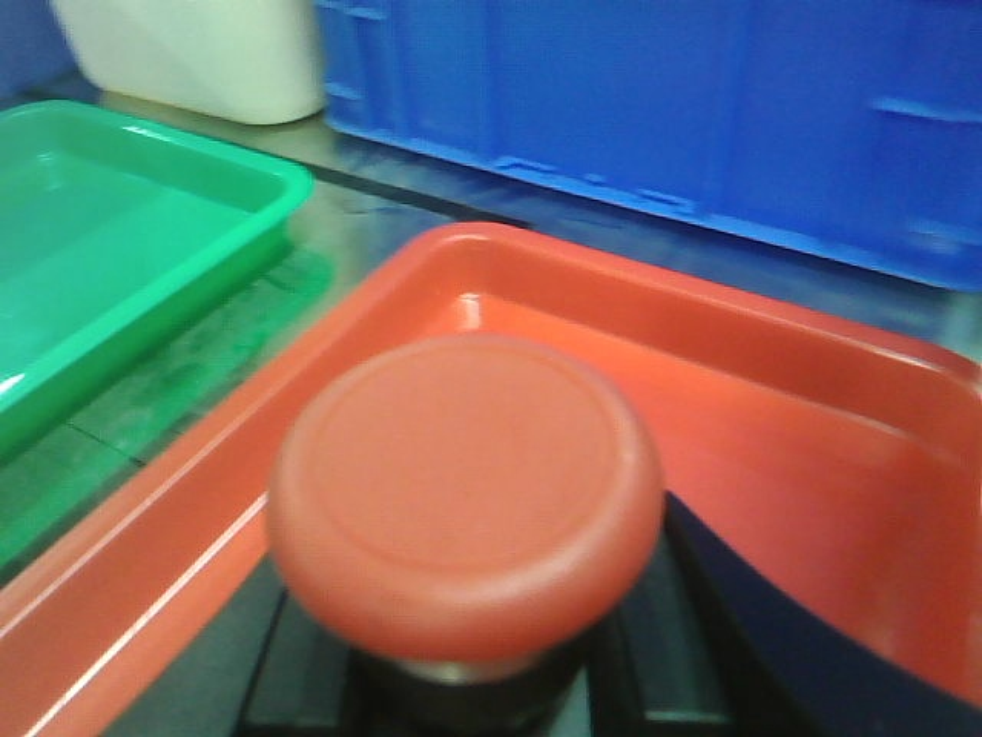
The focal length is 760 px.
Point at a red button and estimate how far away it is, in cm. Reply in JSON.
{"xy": [468, 498], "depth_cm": 7.5}
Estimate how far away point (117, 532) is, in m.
0.24
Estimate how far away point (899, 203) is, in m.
0.35
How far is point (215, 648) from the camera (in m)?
0.08
